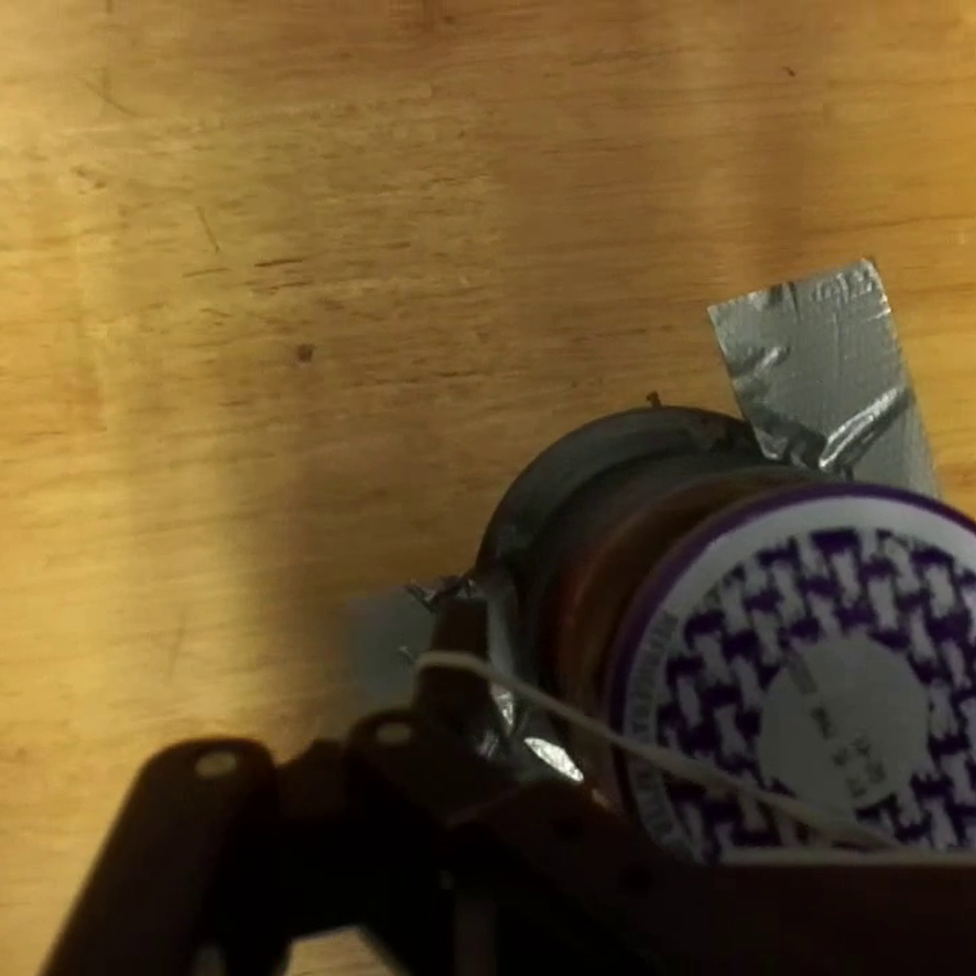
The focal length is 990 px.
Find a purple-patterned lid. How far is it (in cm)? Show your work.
Location: (842, 662)
Endpoints: (806, 800), (927, 499)
Size in the image = √((927 - 806)² + (800 - 499)²) = 324 px
True size ≈ 4.5 cm
Depth = focal length · true size / size in the image = 990 · 4.5 / 324 = 13.8 cm
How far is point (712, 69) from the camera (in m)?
0.259
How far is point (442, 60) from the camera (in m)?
0.254
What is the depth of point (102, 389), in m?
0.253
